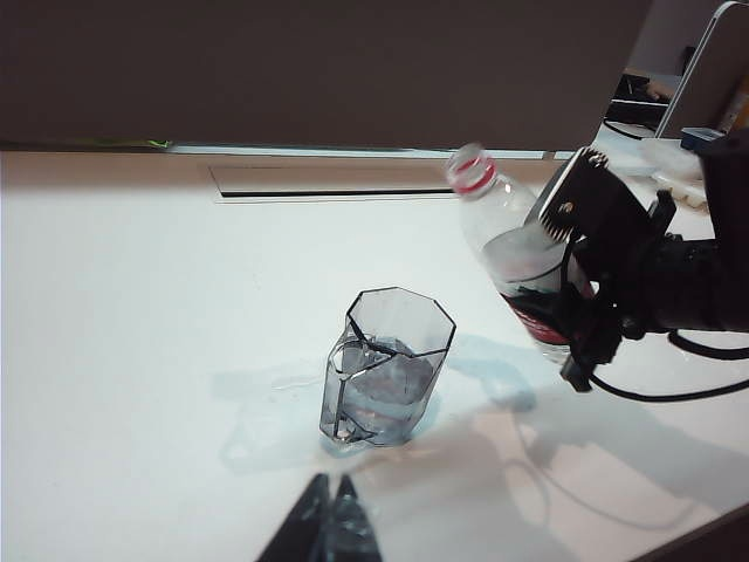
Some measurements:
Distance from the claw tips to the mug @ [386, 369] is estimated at ten inches.
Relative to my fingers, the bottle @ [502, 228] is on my right.
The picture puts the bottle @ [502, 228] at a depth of fourteen inches.
